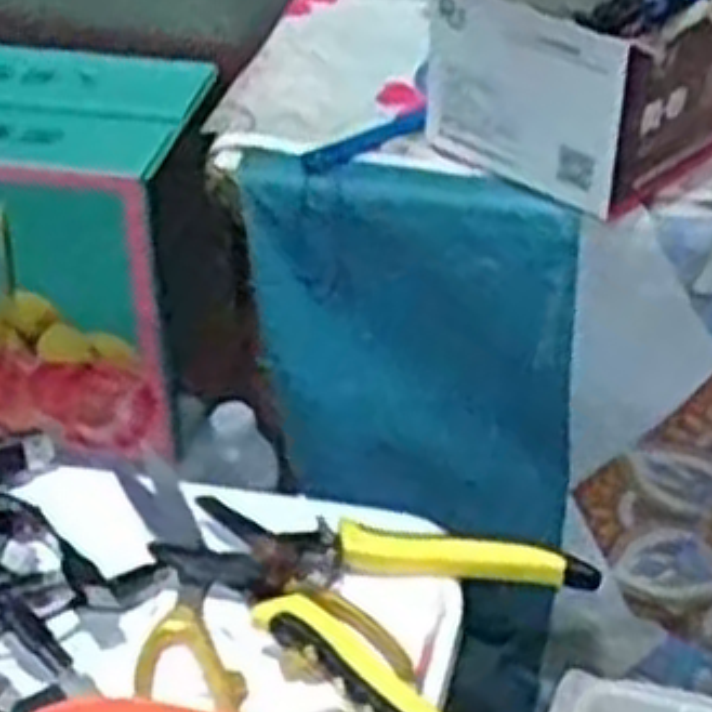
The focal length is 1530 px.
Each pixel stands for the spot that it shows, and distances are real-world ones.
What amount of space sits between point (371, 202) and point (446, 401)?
0.140 metres

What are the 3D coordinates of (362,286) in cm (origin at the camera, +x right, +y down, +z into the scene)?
(0.3, -3.7, 83.2)

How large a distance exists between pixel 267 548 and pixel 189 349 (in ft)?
1.730

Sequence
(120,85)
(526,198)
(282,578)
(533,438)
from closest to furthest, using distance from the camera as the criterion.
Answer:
(282,578), (526,198), (533,438), (120,85)

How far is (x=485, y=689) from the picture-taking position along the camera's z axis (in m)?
1.025

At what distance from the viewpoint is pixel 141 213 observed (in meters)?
0.952

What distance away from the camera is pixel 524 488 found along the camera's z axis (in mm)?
921

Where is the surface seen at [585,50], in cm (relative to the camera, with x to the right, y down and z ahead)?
(10.4, -13.8, 71.7)

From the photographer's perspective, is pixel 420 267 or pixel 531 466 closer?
pixel 420 267

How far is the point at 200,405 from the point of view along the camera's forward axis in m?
1.127

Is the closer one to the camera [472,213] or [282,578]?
[282,578]

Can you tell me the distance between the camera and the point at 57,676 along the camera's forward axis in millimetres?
559

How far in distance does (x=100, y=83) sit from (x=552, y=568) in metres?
0.567

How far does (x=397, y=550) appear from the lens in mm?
599

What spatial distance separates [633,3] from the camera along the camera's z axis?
85.2 centimetres

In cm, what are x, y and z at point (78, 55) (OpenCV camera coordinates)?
(-18.9, -20.5, 105.8)

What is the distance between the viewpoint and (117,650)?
57.3 cm

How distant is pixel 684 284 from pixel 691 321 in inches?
1.04

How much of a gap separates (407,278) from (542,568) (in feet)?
0.865

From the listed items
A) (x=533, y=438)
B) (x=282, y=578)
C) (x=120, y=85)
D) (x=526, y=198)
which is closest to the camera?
(x=282, y=578)

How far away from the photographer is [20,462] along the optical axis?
64.7cm

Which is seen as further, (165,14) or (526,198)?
(165,14)

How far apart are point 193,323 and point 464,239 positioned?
0.346 metres
